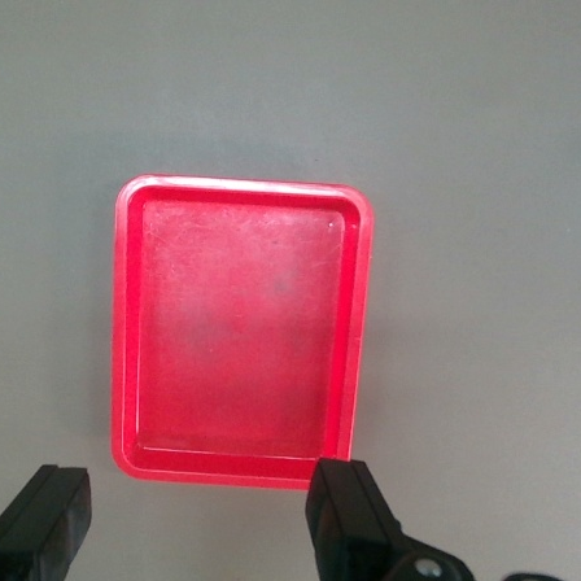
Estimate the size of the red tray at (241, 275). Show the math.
Physical size ~ 33.2 cm
Edges: (227, 484), (246, 180)
Apparent size = sqrt((246 - 227)**2 + (484 - 180)**2) = 305 px
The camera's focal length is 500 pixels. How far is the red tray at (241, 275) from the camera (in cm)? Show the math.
Depth = focal length * physical size / apparent size = 500 * 33.2 / 305 = 54.4 cm
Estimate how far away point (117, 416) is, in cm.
55.3
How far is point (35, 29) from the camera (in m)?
0.519
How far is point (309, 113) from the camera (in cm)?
52.4
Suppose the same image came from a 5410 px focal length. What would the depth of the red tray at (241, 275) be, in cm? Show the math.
Depth = focal length * physical size / apparent size = 5410 * 33.2 / 305 = 588.9 cm
